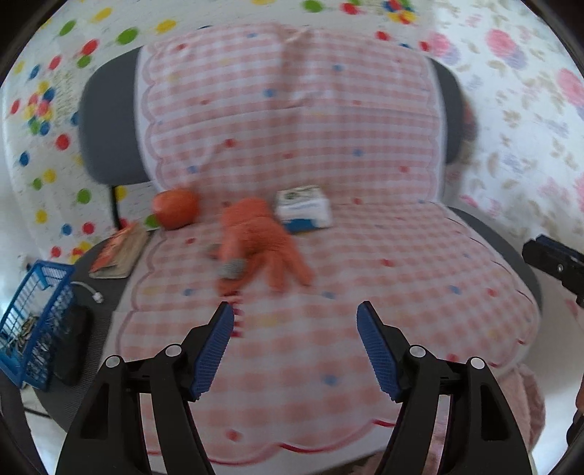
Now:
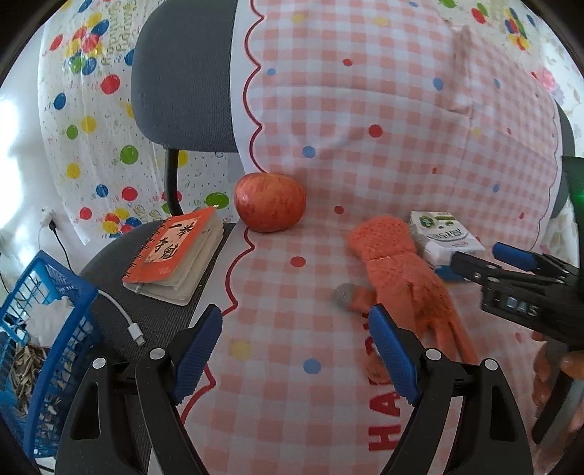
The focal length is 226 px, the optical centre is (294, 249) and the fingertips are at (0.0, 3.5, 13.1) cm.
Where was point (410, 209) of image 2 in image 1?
[276, 190]
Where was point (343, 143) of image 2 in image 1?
[212, 157]
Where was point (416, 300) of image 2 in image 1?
[245, 241]
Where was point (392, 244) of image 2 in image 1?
[244, 215]
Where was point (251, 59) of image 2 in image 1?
[146, 117]
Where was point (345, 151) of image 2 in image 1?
[215, 162]
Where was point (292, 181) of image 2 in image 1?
[185, 191]
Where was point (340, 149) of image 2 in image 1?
[212, 161]
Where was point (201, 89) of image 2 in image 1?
[121, 143]
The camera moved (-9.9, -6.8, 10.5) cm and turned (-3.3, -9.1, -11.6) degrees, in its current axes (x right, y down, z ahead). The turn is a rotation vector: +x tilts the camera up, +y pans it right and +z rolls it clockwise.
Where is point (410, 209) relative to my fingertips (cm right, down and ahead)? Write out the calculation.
In image 1: (276, 190)
Lens distortion: too large to triangulate
Depth ≈ 26.5 cm
Right of the camera ≈ 15.2 cm
Down from the camera ≈ -5.1 cm
From the fingertips = (right, down, depth) − fingertips = (15.2, -5.1, 26.5) − (0.0, 3.5, 13.1) = (15.2, -8.6, 13.4) cm
Between the fingers? no
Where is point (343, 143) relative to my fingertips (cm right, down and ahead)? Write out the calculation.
In image 1: (212, 157)
Lens distortion: too large to triangulate
Depth ≈ 22.0 cm
Right of the camera ≈ 5.3 cm
Down from the camera ≈ -11.4 cm
From the fingertips = (right, down, depth) − fingertips = (5.3, -11.4, 22.0) − (0.0, 3.5, 13.1) = (5.3, -14.9, 8.9) cm
Between the fingers? no
